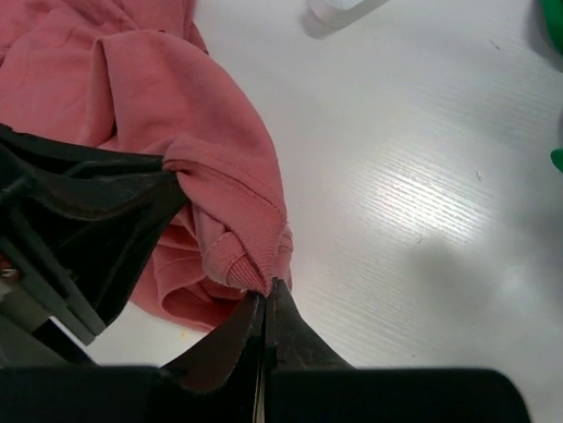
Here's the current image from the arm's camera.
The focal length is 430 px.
closer to camera (the surface at (44, 197) vs the surface at (203, 74)): The surface at (44, 197).
the surface at (166, 349) depth: 0.329 metres.
the surface at (185, 326) distance from viewpoint: 0.315 metres.
